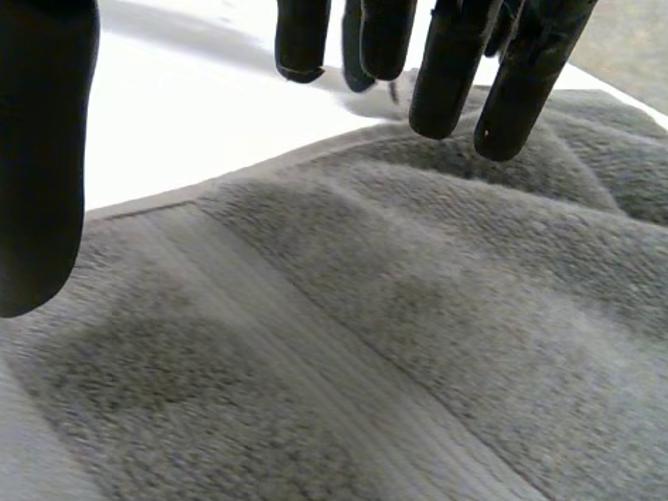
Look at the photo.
- Depth to pixel (575,167), please. Give it in centimetres. Just the number.
= 23.7
- how far is pixel (3,439) from pixel (515,220) in real life
Give it in centimetres. Just the number.
= 18.3
- How far is pixel (515,220) from where the picture was taken? Give it in centimetres. Just the number.
= 22.0
- How far into the scene is pixel (176,481), counting from the camera? Give it in centimetres. Just the number.
= 11.3
